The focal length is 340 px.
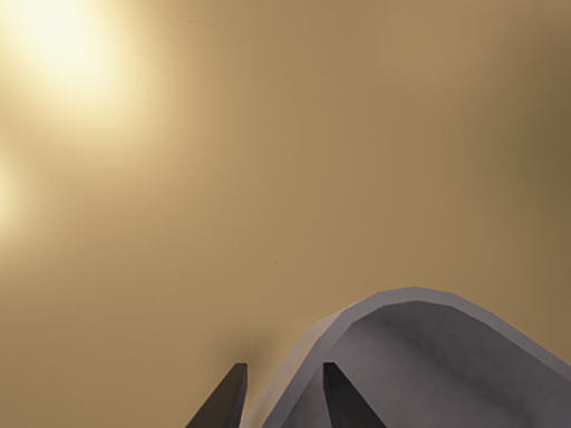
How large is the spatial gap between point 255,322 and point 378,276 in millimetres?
67

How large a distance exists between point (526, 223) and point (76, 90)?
0.277 m

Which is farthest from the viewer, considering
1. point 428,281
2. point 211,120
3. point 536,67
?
point 536,67

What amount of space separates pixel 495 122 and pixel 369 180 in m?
0.101

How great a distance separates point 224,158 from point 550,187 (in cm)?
19.8

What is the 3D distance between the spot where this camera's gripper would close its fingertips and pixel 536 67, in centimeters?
27.5

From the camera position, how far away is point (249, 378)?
15.4 cm

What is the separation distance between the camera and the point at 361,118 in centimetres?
21.5

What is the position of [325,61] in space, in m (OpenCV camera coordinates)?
(0.027, -0.103, 0.231)

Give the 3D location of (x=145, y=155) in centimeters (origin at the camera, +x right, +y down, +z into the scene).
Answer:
(-7.9, -3.3, 19.2)

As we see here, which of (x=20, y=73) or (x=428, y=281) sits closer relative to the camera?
(x=428, y=281)

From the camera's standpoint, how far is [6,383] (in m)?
0.145

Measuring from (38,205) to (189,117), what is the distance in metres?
0.092

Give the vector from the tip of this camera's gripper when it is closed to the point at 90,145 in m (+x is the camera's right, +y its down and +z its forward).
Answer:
(-0.109, -0.096, 0.070)

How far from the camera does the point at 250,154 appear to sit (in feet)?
0.651

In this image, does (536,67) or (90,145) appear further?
(536,67)

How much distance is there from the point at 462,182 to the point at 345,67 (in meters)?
0.107

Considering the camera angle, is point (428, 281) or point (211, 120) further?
point (211, 120)

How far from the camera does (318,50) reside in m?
0.234

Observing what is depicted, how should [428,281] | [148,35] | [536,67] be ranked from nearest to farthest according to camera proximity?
[428,281] < [148,35] < [536,67]

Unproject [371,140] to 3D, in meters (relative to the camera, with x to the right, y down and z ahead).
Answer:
(0.053, -0.045, 0.209)

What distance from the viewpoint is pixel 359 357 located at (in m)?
0.159

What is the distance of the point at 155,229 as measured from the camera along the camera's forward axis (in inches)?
6.95

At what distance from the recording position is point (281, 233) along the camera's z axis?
0.182 meters

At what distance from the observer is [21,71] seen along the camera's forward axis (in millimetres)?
206

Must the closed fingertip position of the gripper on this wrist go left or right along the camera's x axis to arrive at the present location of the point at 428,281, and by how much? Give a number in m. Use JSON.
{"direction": "right", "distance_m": 0.075}
